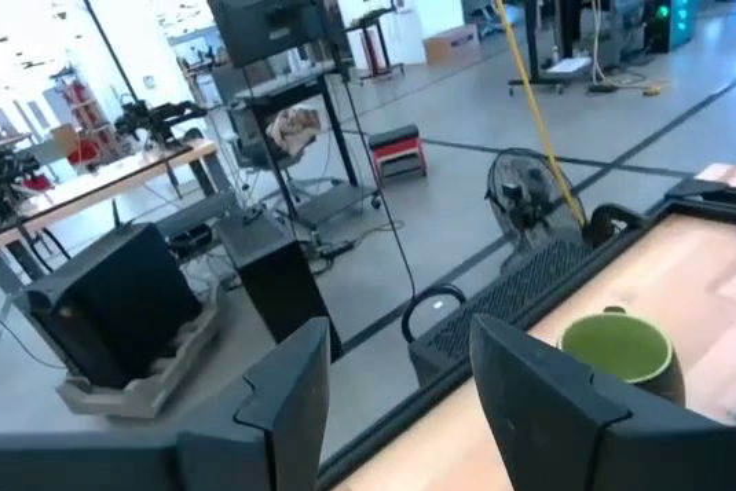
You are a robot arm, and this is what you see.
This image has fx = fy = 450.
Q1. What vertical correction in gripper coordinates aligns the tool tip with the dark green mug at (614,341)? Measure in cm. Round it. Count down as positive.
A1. 16

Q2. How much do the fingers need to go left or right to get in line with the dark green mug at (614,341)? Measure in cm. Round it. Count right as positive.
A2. 22

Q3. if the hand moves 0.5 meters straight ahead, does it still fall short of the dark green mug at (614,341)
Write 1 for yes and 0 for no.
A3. 0

